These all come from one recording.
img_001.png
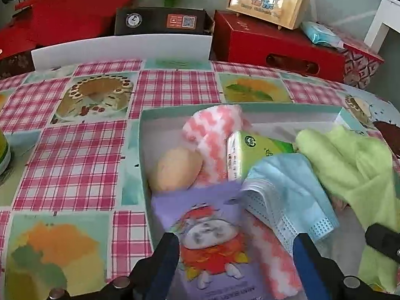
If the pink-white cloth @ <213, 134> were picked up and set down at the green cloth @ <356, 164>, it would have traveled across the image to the right.
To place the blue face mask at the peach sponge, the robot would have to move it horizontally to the left in the image.
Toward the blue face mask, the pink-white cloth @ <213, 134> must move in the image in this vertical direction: down.
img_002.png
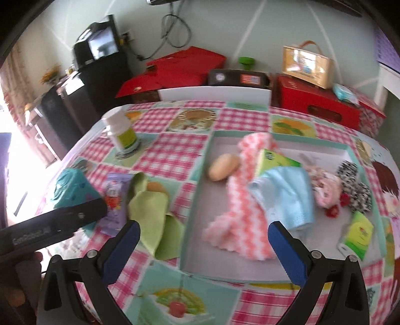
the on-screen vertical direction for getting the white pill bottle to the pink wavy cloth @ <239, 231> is down
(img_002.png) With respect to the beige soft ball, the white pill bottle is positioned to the left in the frame.
